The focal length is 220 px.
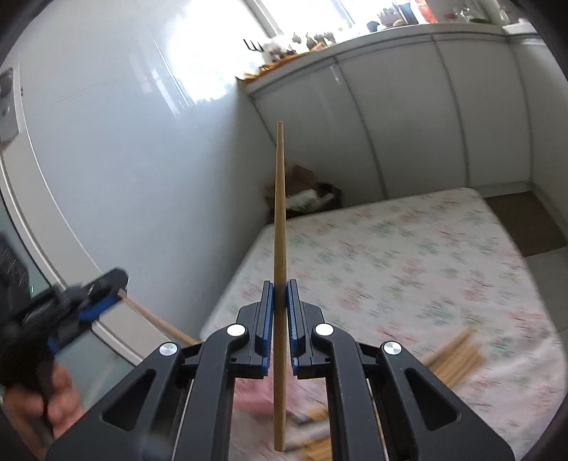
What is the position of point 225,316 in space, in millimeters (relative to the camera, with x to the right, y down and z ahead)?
(-111, 163, 412)

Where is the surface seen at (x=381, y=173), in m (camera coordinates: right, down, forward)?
(0.417, -0.254, 0.809)

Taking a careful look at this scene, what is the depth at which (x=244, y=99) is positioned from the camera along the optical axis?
77.6cm

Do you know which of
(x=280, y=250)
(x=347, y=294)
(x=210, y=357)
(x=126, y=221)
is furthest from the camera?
(x=126, y=221)

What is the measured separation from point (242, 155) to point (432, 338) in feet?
2.479

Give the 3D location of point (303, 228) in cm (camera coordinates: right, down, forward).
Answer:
(5.8, -1.8, 55.5)

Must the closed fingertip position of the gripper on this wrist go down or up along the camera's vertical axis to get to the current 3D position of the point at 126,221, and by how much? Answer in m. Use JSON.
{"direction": "up", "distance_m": 0.068}

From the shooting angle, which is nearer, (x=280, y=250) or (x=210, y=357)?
(x=210, y=357)

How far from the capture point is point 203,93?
599 mm

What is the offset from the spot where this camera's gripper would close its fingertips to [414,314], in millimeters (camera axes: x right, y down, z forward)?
(184, 73, 119)

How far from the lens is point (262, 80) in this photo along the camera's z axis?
2.380ft

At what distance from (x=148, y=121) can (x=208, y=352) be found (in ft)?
1.955

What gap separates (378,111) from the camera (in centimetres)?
65.5

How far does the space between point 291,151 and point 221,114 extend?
35.9 cm

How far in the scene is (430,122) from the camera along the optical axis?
0.588 meters

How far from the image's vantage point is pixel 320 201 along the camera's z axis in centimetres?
68.5

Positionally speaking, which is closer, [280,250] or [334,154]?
[280,250]

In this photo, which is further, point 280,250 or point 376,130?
point 376,130

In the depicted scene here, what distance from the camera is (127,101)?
377 mm

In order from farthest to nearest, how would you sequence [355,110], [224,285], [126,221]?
[355,110], [224,285], [126,221]

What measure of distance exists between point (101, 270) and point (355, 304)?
0.481 m

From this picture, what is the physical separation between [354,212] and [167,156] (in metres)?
0.497

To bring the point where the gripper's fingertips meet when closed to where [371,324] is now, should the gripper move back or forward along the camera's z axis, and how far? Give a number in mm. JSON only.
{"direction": "forward", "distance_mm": 144}

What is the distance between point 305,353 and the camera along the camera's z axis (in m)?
0.071

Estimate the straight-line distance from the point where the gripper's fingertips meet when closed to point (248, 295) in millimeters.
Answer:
322

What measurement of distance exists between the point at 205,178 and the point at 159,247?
0.812ft

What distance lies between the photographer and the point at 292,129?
0.846m
